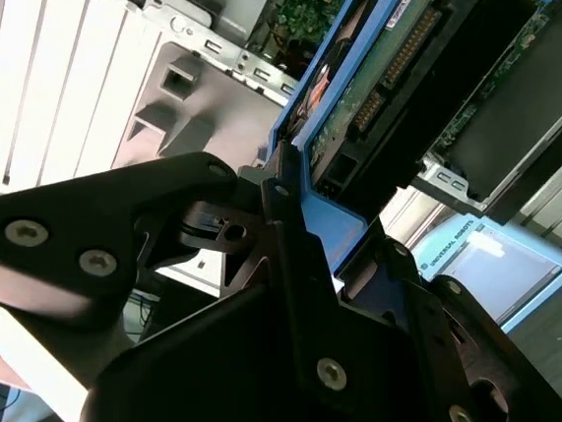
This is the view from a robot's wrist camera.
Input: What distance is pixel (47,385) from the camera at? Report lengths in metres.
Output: 0.068 m.
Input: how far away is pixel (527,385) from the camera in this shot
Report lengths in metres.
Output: 0.092 m.
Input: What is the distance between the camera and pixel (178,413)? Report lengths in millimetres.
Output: 57 mm.
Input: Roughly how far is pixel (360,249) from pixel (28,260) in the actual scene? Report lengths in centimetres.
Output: 10.3 cm.
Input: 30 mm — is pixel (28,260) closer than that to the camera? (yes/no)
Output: No.
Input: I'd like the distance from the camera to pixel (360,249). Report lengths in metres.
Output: 0.140 m.
